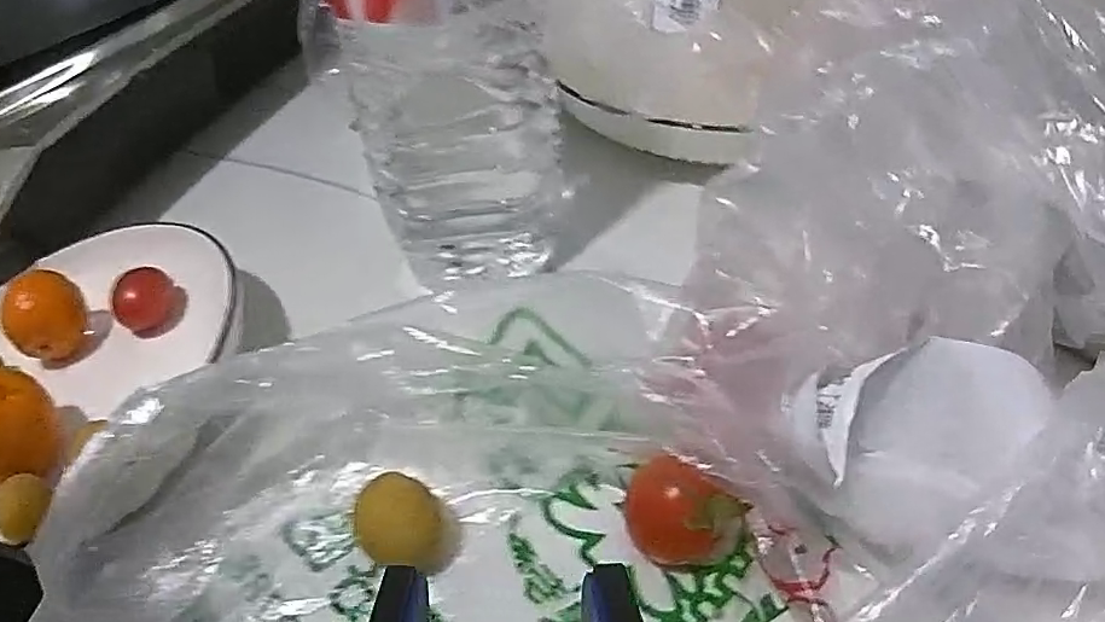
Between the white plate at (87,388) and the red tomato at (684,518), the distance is 0.234 meters.
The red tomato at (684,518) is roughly 0.031 meters across.
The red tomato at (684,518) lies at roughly 0.175 meters from the camera.
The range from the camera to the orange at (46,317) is 0.260 meters.
